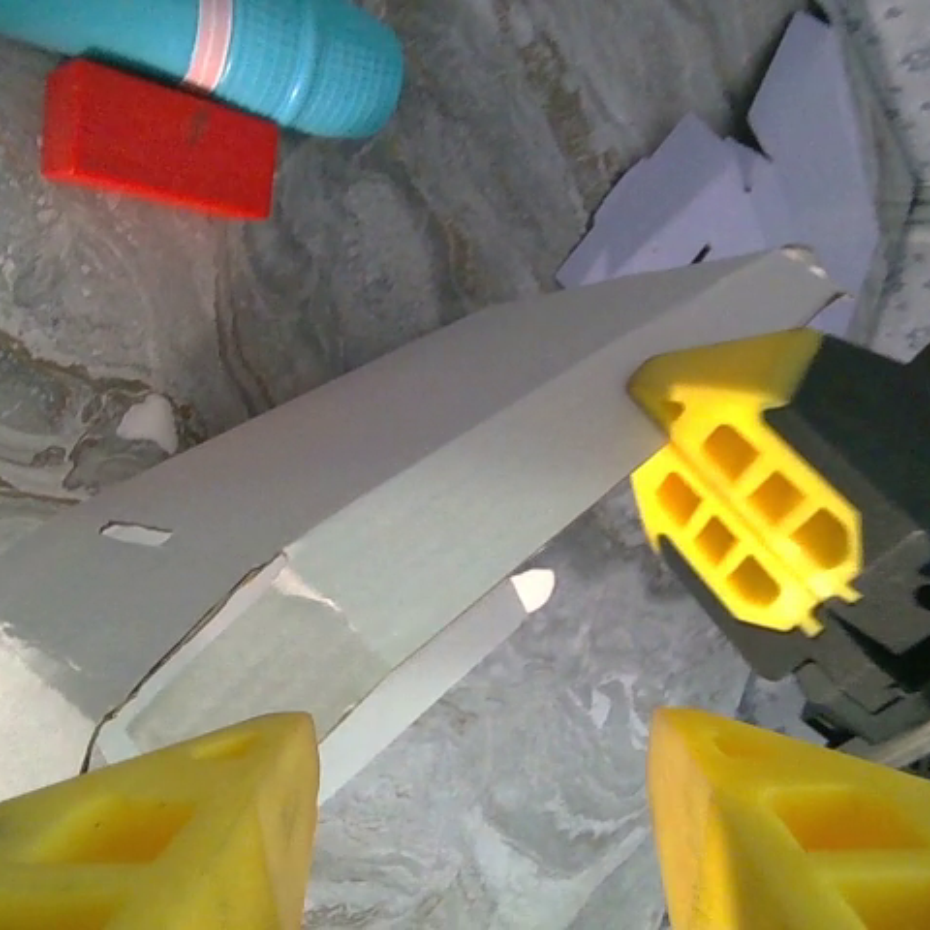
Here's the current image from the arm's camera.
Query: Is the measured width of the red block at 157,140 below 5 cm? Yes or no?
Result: yes
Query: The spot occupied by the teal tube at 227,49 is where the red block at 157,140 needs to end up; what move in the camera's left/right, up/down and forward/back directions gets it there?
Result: right: 2.0 cm, up: 2.5 cm, back: 0.1 cm
